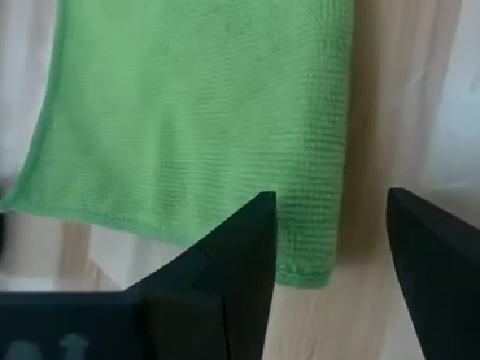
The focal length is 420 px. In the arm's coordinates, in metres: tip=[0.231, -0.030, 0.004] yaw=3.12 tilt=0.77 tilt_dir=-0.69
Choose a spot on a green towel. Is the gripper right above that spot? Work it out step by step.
Green towel: at (192, 118)
Going straight down, the gripper lands at: (366, 205)
Gap right in the image ≈ -0.075 m
Gap up in the image ≈ 0.031 m
Image right, in the arm's axes = (cos(yaw), sin(yaw)) = (cos(3.12), sin(3.12)) = (-1.000, 0.022)
Image up, in the arm's axes = (-sin(yaw), cos(yaw)) = (-0.022, -1.000)
Move = gap right * image right + gap up * image up = -0.075 * (-1.000, 0.022) + 0.031 * (-0.022, -1.000) = (0.074, -0.033) m
Target = tip + move = (0.231, -0.030) + (0.074, -0.033) = (0.305, -0.063) m
Length of the move = sqrt(0.074^2 + (-0.033)^2) = 0.081 m
Lined up (within 0.02 m)? 0.081 >= 0.02, so no
